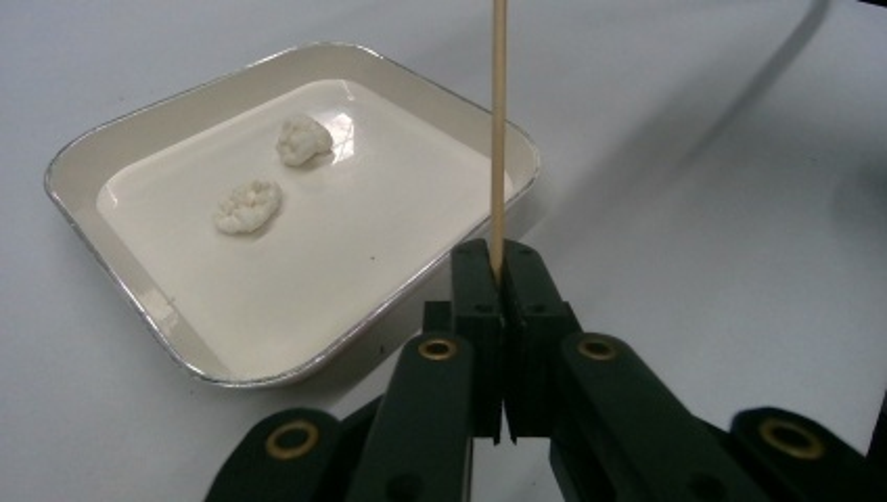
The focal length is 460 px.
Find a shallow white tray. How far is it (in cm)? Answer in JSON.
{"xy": [314, 272], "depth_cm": 16.2}
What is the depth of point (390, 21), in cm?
29.7
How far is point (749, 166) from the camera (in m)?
0.209
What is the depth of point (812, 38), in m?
0.292
